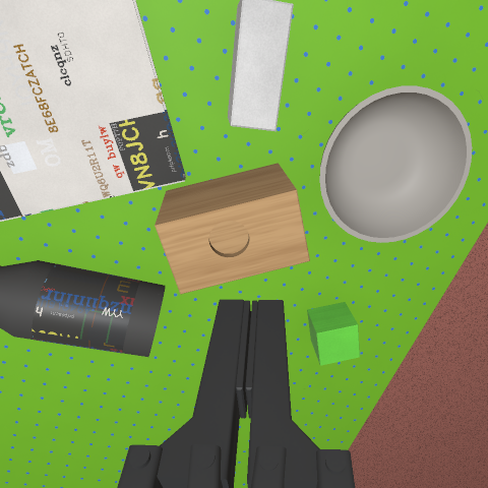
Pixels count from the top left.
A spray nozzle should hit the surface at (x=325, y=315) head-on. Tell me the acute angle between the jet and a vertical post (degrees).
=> 90
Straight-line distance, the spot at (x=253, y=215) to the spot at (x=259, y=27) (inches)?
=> 3
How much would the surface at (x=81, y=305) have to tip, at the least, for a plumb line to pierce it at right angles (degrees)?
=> 38
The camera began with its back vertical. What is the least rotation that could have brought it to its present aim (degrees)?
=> 65
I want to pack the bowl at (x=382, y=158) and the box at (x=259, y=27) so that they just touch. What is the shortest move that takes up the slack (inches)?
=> 1
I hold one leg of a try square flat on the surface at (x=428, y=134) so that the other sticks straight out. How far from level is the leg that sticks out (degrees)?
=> 46
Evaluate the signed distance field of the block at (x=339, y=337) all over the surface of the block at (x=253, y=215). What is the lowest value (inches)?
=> 3
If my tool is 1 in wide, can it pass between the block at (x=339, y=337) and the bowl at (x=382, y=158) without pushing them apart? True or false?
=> True
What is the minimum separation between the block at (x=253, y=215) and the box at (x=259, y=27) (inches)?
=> 1
